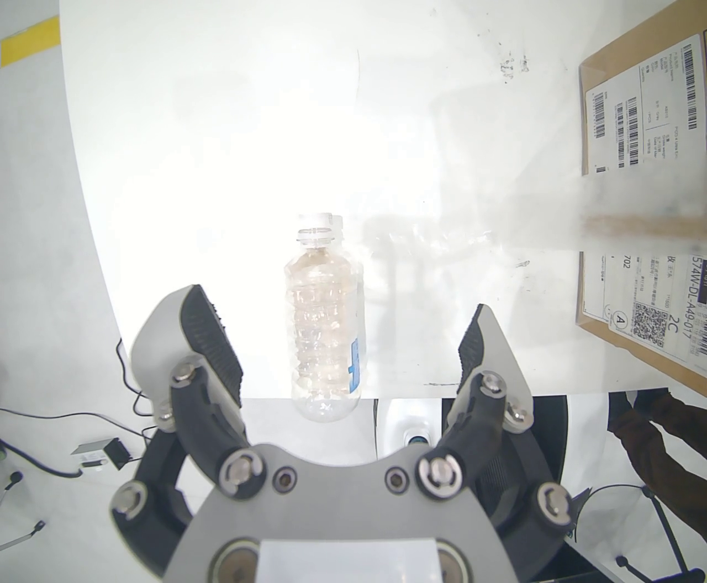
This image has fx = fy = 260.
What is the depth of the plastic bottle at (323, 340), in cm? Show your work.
Real size ≈ 17.7 cm
Opposite edges: (317, 214), (328, 421)
Size in the image = √((328 − 317)² + (421 − 214)²) = 207 px
Depth = focal length × real size ÷ size in the image = 260 × 17.7 ÷ 207 = 22.2 cm
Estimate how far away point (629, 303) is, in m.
0.191
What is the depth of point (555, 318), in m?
0.257
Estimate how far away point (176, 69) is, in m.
0.219
